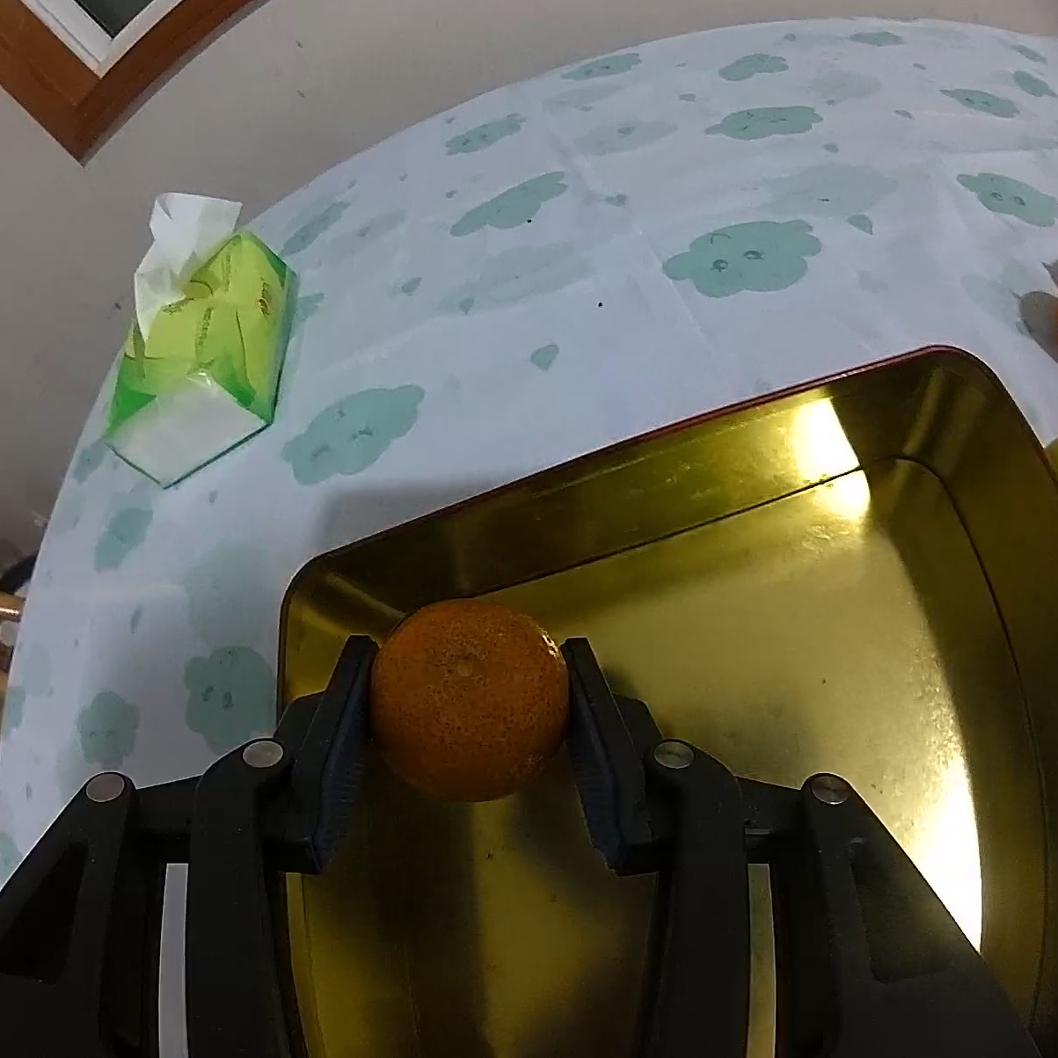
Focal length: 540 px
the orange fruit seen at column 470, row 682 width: 4 cm
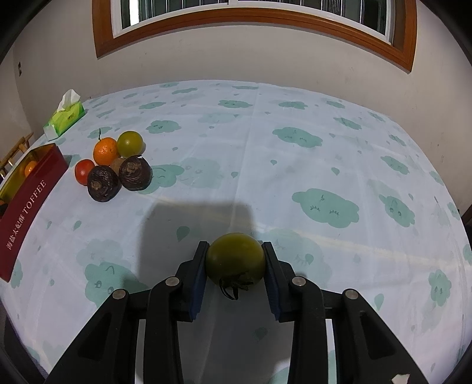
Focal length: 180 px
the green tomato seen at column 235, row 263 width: 3 cm
